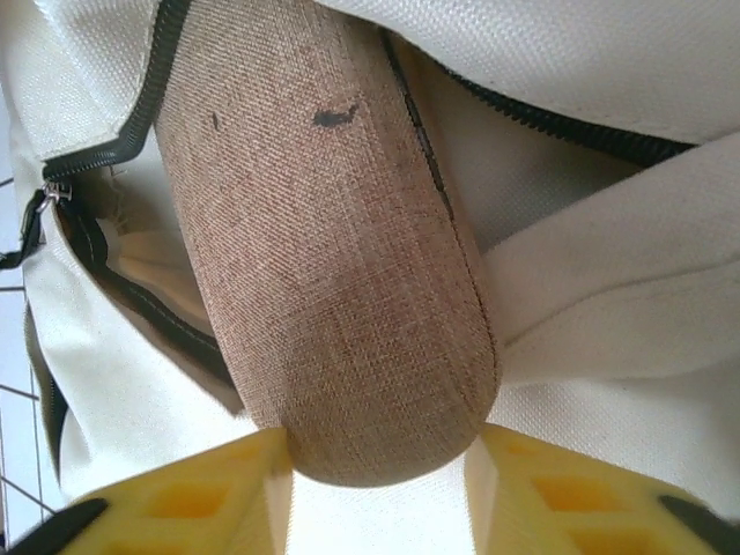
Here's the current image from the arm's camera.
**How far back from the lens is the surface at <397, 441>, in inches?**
About 3.3 in from the camera.

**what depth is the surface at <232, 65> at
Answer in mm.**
Somewhere near 90 mm.

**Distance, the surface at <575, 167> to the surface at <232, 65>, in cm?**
It comes to 7.4 cm.

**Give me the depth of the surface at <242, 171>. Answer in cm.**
The surface at <242, 171> sits about 9.1 cm away.

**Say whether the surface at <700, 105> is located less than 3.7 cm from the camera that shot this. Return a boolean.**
false

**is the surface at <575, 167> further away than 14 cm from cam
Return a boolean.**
false

